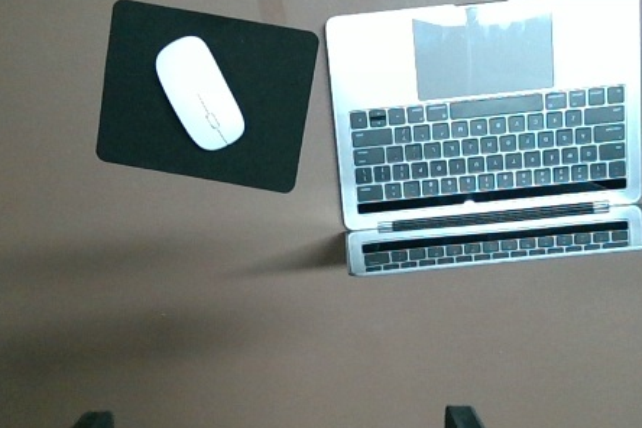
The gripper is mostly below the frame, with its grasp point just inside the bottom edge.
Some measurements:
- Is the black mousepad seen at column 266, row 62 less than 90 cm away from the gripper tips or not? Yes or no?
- Yes
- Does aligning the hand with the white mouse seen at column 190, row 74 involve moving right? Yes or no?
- No
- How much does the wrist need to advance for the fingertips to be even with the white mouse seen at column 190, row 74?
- 38.5 cm
